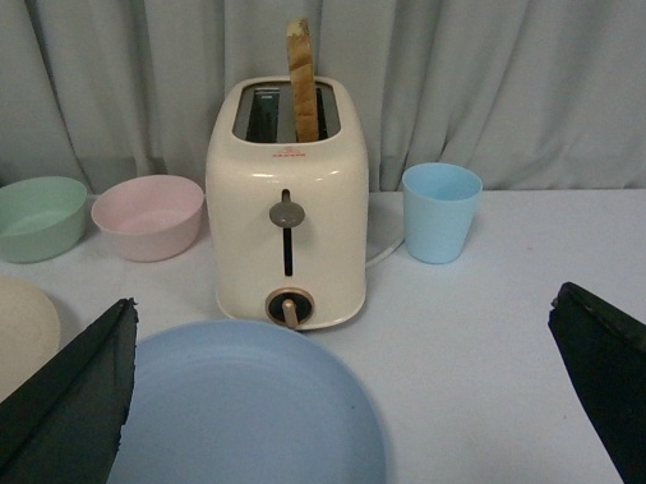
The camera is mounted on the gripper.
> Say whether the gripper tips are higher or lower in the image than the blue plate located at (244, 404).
Higher.
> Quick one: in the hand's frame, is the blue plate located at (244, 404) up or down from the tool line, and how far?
Down by 25 cm.
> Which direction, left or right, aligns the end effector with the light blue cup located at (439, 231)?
Right.
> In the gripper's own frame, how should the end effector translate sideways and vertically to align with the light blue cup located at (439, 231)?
Right by 14 cm and down by 21 cm.
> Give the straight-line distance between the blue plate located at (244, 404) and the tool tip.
Around 30 cm.
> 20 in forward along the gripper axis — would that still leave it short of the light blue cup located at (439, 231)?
No.
